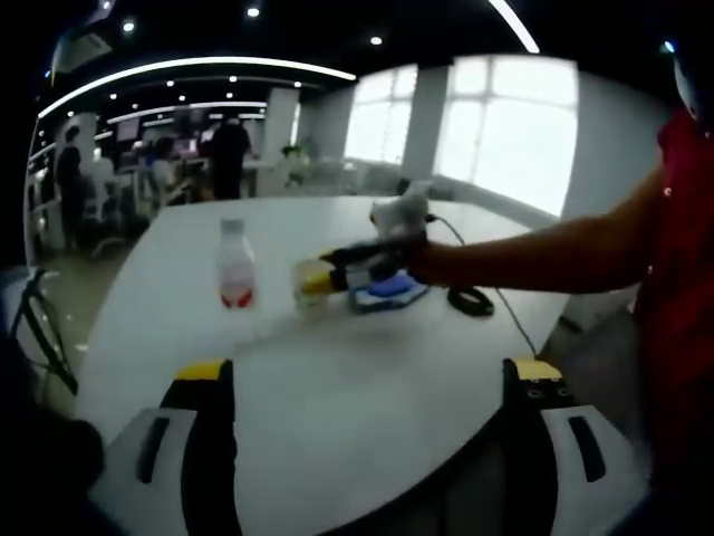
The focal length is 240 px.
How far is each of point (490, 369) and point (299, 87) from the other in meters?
6.53

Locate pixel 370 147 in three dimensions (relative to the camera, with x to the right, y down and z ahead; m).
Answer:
(0.085, -2.028, 3.898)

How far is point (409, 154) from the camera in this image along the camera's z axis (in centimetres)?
318.7

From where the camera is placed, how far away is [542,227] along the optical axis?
1.85 metres

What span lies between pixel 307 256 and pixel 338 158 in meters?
4.81

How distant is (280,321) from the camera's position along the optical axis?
35.1cm

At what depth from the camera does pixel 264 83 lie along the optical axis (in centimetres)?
392.3

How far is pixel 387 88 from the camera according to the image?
327.2 cm

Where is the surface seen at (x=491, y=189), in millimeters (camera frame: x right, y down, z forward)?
(1402, -806, 2298)

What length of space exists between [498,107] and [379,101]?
227.0 cm

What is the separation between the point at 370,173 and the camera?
2672 millimetres

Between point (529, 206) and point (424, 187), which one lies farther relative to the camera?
point (529, 206)

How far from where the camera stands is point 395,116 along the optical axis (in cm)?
330.0

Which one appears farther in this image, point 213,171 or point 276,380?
point 213,171

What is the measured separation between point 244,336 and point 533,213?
2.53 meters

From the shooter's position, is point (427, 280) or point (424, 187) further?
point (424, 187)

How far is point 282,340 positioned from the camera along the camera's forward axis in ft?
1.03

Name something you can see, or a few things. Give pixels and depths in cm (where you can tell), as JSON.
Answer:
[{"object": "coiled black cable", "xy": [470, 299]}, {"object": "cup", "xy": [301, 281], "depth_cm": 32.9}]
